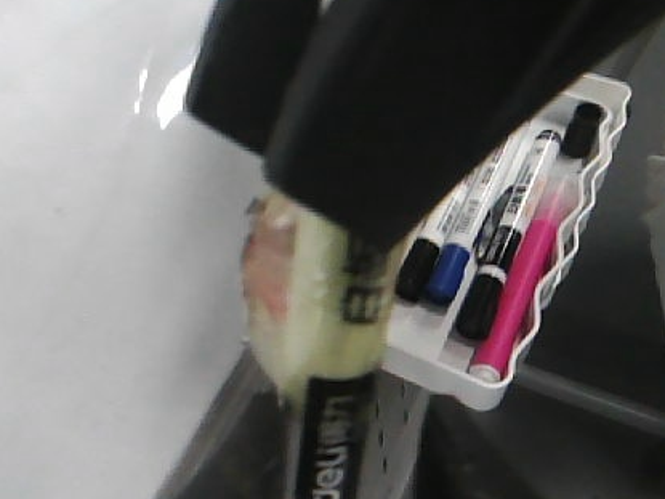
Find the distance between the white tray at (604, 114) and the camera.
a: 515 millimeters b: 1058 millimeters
a
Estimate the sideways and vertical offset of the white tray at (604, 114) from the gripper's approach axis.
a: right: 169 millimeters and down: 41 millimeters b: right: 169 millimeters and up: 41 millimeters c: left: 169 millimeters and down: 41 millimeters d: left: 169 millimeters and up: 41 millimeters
a
